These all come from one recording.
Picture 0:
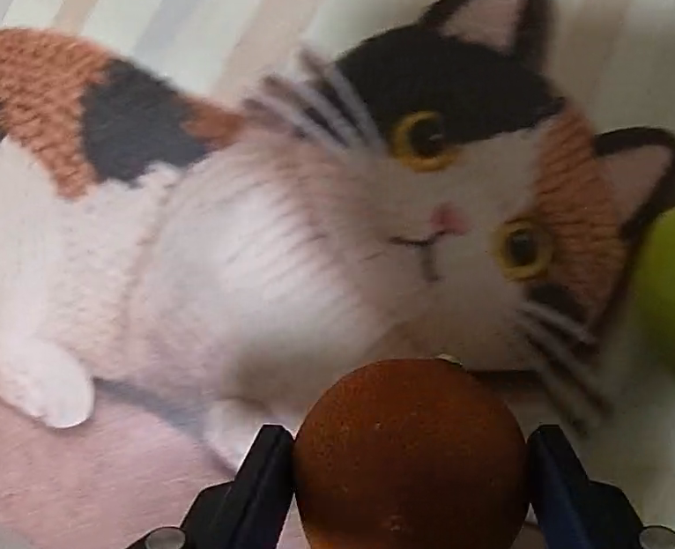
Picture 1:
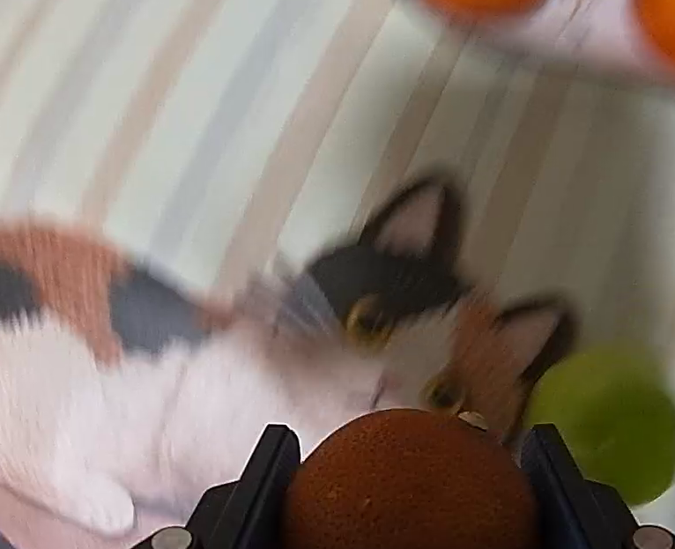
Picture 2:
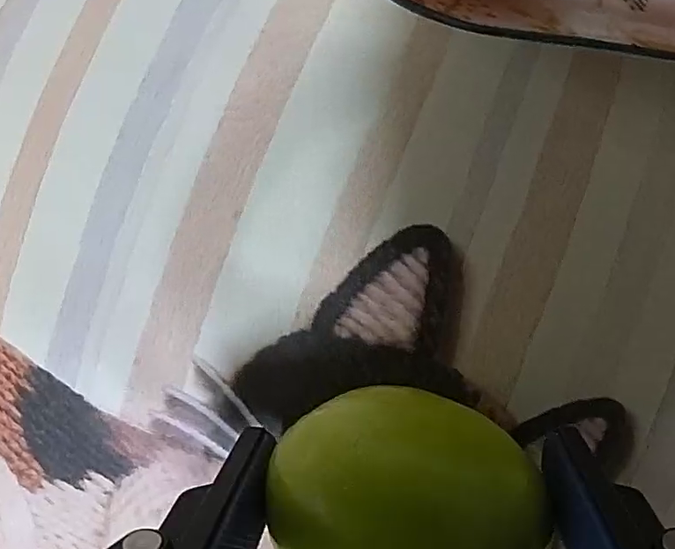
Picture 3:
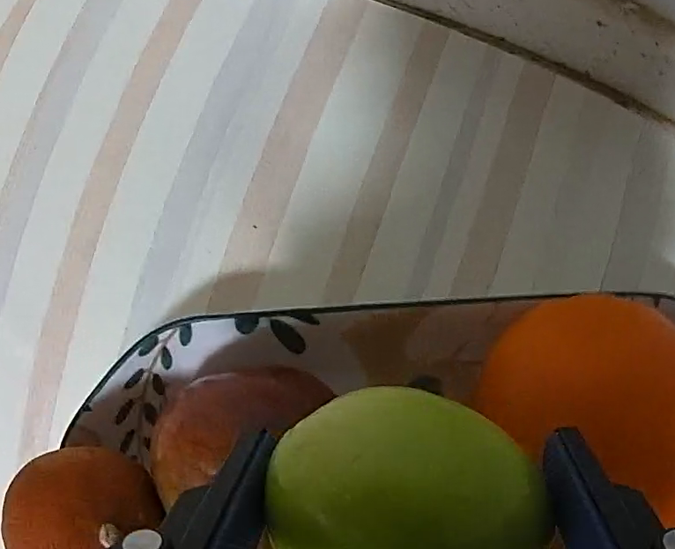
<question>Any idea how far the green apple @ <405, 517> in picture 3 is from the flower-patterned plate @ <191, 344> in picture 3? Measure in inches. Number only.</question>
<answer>4.0</answer>
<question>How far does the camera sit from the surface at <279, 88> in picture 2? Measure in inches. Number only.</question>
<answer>5.4</answer>
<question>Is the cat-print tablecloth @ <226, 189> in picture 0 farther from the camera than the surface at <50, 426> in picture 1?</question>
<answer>No</answer>
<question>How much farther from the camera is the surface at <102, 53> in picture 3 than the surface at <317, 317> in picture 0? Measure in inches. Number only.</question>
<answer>2.0</answer>
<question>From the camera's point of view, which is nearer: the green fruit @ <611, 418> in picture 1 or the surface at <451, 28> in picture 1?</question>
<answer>green fruit @ <611, 418> in picture 1</answer>
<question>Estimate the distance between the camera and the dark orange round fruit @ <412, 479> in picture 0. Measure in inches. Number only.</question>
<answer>3.6</answer>
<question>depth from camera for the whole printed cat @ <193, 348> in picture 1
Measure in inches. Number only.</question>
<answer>8.1</answer>
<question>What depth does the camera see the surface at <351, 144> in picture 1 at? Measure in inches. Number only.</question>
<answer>8.3</answer>
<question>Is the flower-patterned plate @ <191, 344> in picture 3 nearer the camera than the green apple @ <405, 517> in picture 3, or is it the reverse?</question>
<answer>green apple</answer>
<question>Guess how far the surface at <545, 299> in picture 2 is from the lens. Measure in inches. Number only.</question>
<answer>5.1</answer>
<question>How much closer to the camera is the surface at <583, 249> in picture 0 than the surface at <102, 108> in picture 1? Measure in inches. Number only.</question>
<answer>2.8</answer>
